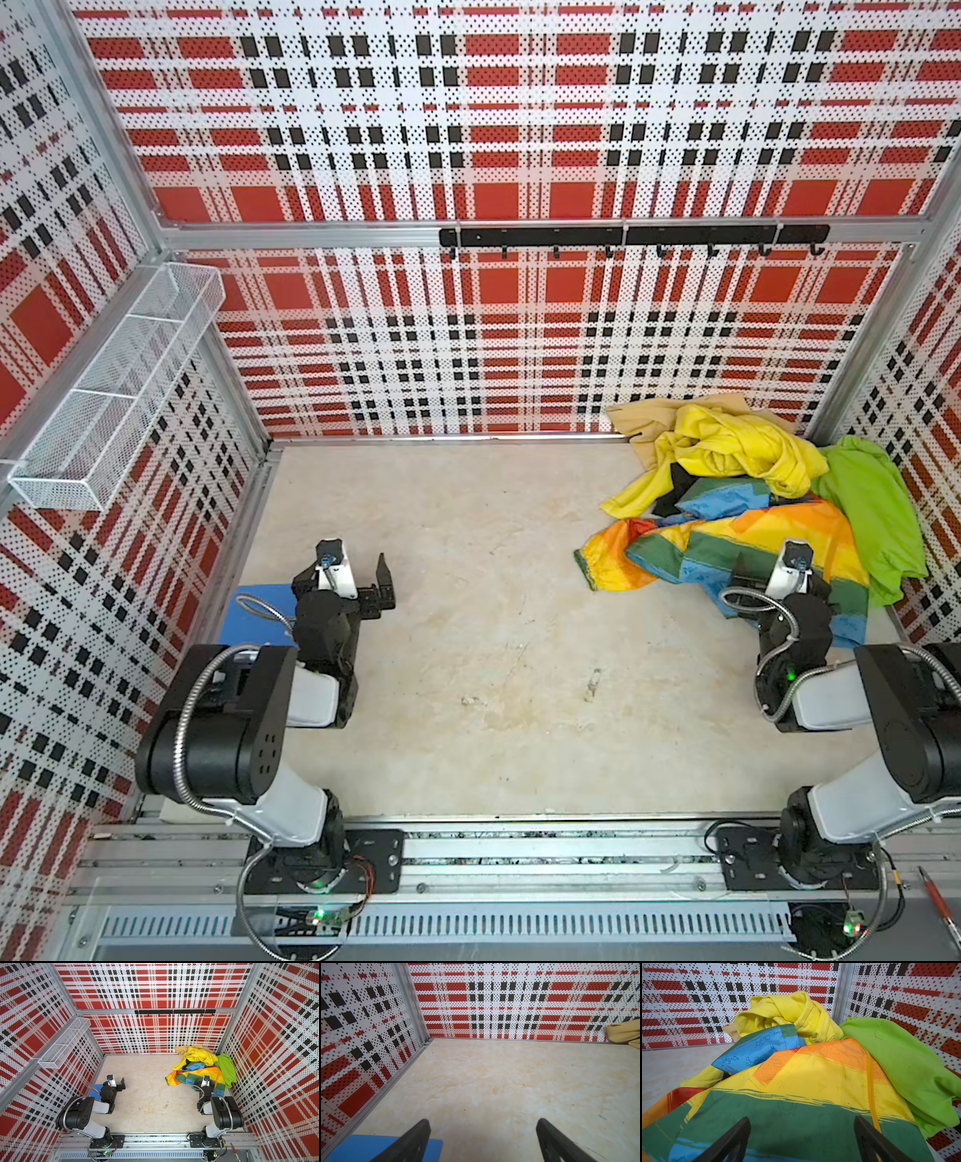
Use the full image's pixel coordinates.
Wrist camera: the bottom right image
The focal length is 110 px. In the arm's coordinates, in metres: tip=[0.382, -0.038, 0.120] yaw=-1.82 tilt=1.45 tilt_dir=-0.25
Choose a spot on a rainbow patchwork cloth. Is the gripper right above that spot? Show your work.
Rainbow patchwork cloth: at (797, 1083)
Where the gripper would land: (801, 1141)
Error right in the image: about -0.006 m
Error up in the image: about 0.050 m
Image right, in the arm's axes = (cos(yaw), sin(yaw)) = (cos(-1.82), sin(-1.82)) = (-0.247, -0.969)
Image up, in the arm's axes = (-sin(yaw), cos(yaw)) = (0.969, -0.247)
Move = error right * image right + error up * image up = -0.006 * (-0.247, -0.969) + 0.050 * (0.969, -0.247) = (0.050, -0.007) m
Target = tip + move = (0.382, -0.038) + (0.050, -0.007) = (0.432, -0.045) m
Distance to move = sqrt(0.050^2 + (-0.007)^2) = 0.050 m
Lined up (within 0.02 m)? 0.050 >= 0.02, so no
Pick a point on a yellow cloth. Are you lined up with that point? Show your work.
Yellow cloth: at (788, 1012)
Where the gripper would land: (801, 1141)
Error right in the image: about -0.030 m
Error up in the image: about 0.191 m
Image right, in the arm's axes = (cos(yaw), sin(yaw)) = (cos(-1.82), sin(-1.82)) = (-0.247, -0.969)
Image up, in the arm's axes = (-sin(yaw), cos(yaw)) = (0.969, -0.247)
Move = error right * image right + error up * image up = -0.030 * (-0.247, -0.969) + 0.191 * (0.969, -0.247) = (0.192, -0.018) m
Target = tip + move = (0.382, -0.038) + (0.192, -0.018) = (0.574, -0.056) m
Distance to move = sqrt(0.192^2 + (-0.018)^2) = 0.193 m
Lined up (within 0.02 m)? 0.193 >= 0.02, so no
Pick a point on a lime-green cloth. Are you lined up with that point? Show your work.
Lime-green cloth: at (901, 1052)
Where the gripper would land: (801, 1141)
Error right in the image: about 0.158 m
Error up in the image: about 0.104 m
Image right, in the arm's axes = (cos(yaw), sin(yaw)) = (cos(-1.82), sin(-1.82)) = (-0.247, -0.969)
Image up, in the arm's axes = (-sin(yaw), cos(yaw)) = (0.969, -0.247)
Move = error right * image right + error up * image up = 0.158 * (-0.247, -0.969) + 0.104 * (0.969, -0.247) = (0.062, -0.179) m
Target = tip + move = (0.382, -0.038) + (0.062, -0.179) = (0.444, -0.217) m
Distance to move = sqrt(0.062^2 + (-0.179)^2) = 0.189 m
Lined up (within 0.02 m)? 0.189 >= 0.02, so no
